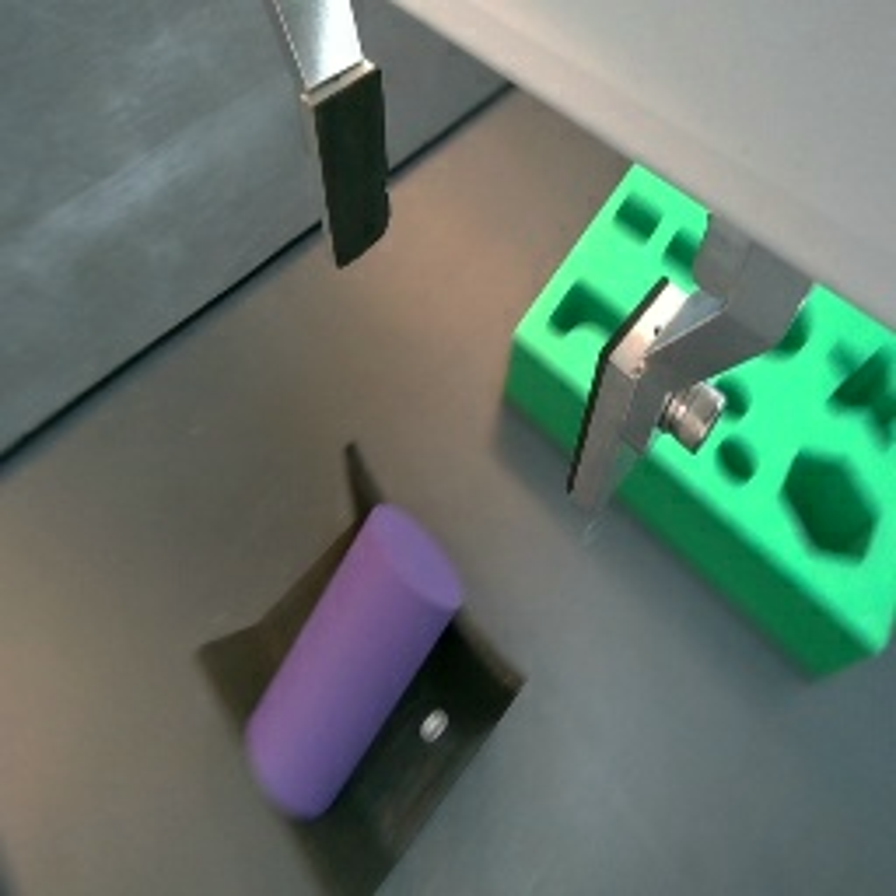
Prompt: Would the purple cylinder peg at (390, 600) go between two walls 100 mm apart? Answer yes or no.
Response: yes

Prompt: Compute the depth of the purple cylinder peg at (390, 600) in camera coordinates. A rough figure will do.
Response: The purple cylinder peg at (390, 600) sits 0.22 m from the camera.

